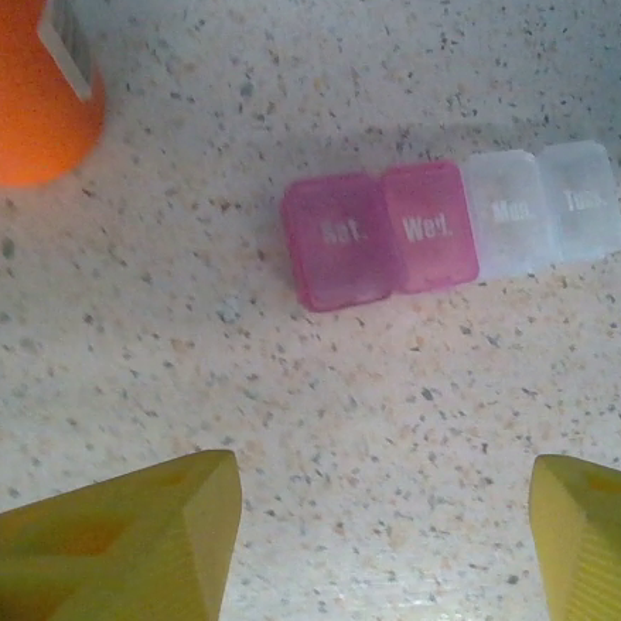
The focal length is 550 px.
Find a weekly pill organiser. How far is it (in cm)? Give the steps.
Position in the image: (419, 228)
Endpoints: (441, 161), (464, 282)
Span in the image = √((464 − 441)² + (282 − 161)²) = 123 px
Real span ≈ 3.9 cm
Depth = focal length × real span ÷ span in the image = 550 × 3.9 ÷ 123 = 17.4 cm
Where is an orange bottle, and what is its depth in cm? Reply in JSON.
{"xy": [13, 84], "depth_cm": 10.6}
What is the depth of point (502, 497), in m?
0.20
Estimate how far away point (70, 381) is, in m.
0.16
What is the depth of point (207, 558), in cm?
8.0
